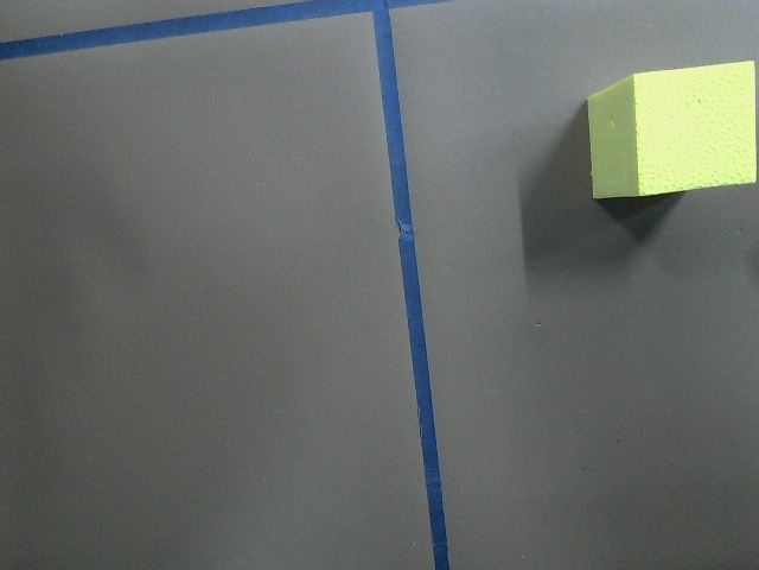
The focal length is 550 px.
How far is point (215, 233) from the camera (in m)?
0.34
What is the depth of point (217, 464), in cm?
36.1
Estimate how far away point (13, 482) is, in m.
0.36
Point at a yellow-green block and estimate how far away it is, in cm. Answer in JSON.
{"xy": [674, 132], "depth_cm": 27.0}
